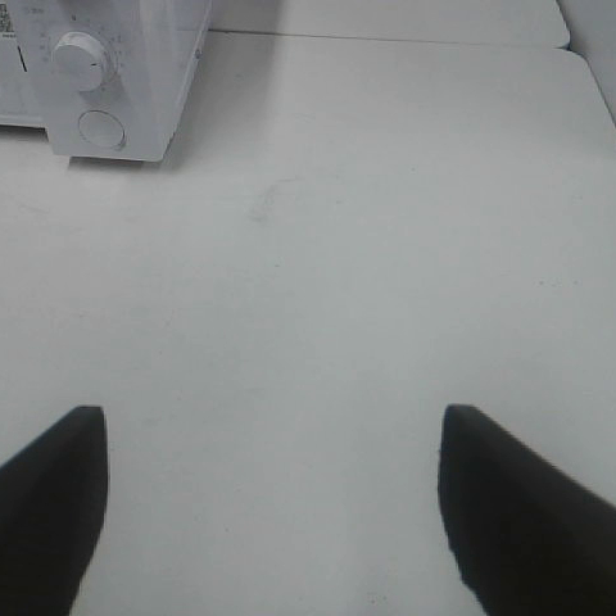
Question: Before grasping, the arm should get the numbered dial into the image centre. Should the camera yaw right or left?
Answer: left

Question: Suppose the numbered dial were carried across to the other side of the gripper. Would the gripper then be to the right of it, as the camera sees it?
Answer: no

